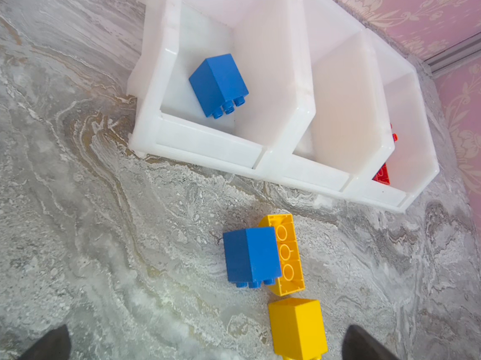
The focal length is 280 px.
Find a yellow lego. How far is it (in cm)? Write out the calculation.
Pixel: (297, 322)
Endpoints: (272, 336), (324, 327)
Size in pixels = sqrt((324 - 272)**2 + (336 - 327)**2) = 53 px
True size ~ 4.3 cm
Distance from the camera = focal length * true size / size in pixels = 280 * 4.3 / 53 = 22.7 cm
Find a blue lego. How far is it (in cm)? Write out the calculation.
Pixel: (216, 81)
Endpoints: (196, 96), (240, 75)
Size in pixels = sqrt((240 - 196)**2 + (96 - 75)**2) = 49 px
True size ~ 4.3 cm
Distance from the camera = focal length * true size / size in pixels = 280 * 4.3 / 49 = 24.6 cm
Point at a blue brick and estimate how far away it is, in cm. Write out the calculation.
Pixel: (249, 245)
Endpoints: (225, 261), (278, 255)
Size in pixels = sqrt((278 - 225)**2 + (261 - 255)**2) = 53 px
True size ~ 4.3 cm
Distance from the camera = focal length * true size / size in pixels = 280 * 4.3 / 53 = 22.7 cm
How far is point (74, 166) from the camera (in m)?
0.194
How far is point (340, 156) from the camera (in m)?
0.314
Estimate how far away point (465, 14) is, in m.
0.588
